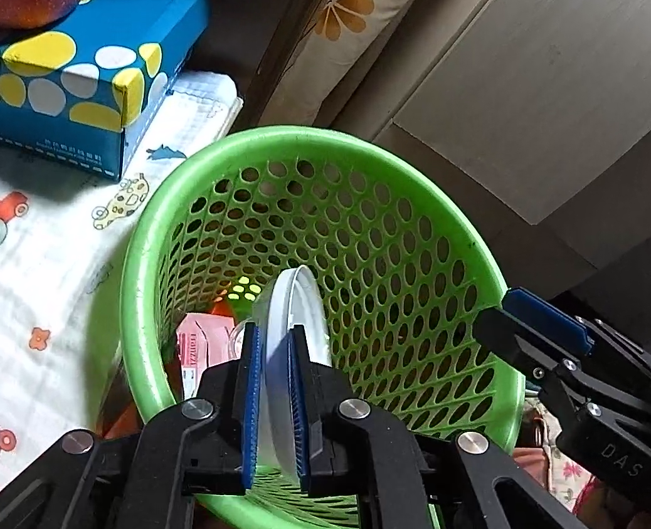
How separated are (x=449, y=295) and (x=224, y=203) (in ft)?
0.647

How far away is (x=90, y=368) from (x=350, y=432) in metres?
0.151

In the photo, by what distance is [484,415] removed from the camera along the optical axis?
0.811 ft

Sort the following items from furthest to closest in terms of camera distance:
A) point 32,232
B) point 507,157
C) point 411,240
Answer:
point 507,157
point 411,240
point 32,232

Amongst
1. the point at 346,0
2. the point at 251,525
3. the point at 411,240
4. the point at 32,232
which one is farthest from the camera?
the point at 346,0

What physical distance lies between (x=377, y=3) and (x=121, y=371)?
0.585 metres

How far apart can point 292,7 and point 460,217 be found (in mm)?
214

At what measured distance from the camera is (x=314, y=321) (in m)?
0.167

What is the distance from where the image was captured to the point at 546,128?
516mm

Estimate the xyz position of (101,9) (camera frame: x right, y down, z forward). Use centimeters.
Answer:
(-13.4, -15.8, 17.0)

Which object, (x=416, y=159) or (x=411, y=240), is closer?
(x=411, y=240)

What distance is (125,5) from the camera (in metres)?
0.180

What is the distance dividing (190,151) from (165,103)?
6.4cm

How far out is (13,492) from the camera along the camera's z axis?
41 mm

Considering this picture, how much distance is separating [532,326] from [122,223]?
24.4 centimetres

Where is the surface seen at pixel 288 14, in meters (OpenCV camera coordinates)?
(-0.023, -0.198, 0.260)

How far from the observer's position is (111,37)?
16.2 centimetres

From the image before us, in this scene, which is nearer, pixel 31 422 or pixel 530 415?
pixel 31 422

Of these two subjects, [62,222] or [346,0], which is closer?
[62,222]

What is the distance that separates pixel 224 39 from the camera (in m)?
0.276

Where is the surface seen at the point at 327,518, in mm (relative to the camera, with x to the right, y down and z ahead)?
(6, 144, 185)

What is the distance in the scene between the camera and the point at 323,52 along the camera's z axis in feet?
1.880

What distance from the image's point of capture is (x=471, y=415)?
0.846 feet
